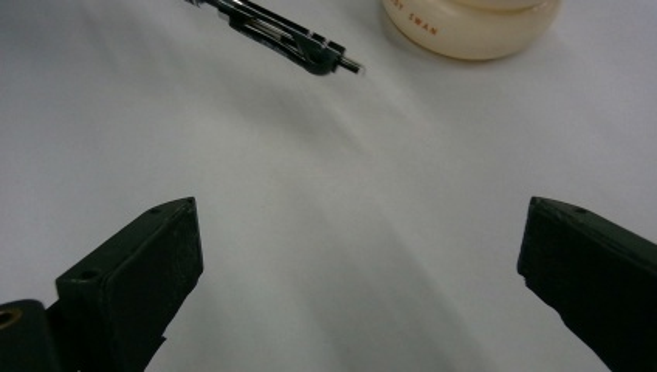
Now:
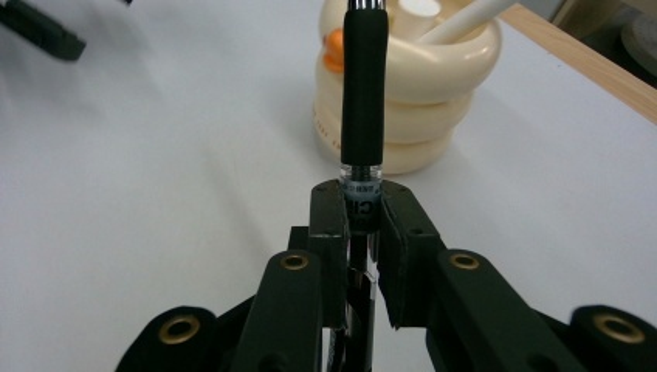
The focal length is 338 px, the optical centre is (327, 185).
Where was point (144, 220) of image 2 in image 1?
[187, 109]
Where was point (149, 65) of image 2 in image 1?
out of view
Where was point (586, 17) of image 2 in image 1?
out of view
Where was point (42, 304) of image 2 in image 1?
[81, 195]
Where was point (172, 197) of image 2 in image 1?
[217, 84]
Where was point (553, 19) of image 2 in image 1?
out of view
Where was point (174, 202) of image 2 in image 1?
[219, 89]
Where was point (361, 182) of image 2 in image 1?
moved
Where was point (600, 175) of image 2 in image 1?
out of view
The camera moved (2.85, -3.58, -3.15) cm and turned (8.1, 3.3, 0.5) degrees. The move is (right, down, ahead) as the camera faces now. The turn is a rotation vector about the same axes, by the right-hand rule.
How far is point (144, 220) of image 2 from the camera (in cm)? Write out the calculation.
Same point in image 1: (187, 109)
Lens distortion: small
With the camera's turn undone = (187, 109) rotated by (-8.1, -3.3, -0.5) degrees = (166, 158)
Parallax in y = 158 − 220 = -62 px
Pixels from centre = 158 − 185 = -27 px
Depth = (focal length × move down − pixels from centre × move ahead) / parallax = (338 × (-3.58) − (-27) × (-3.15)) / (-62) = (-1210.04 − 85.05) / (-62) = -1295.09 / (-62) = 20.9 cm
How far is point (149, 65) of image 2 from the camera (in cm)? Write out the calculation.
Same point in image 1: out of view, so can't triangulate
Depth by eye ≈ 28.1 cm
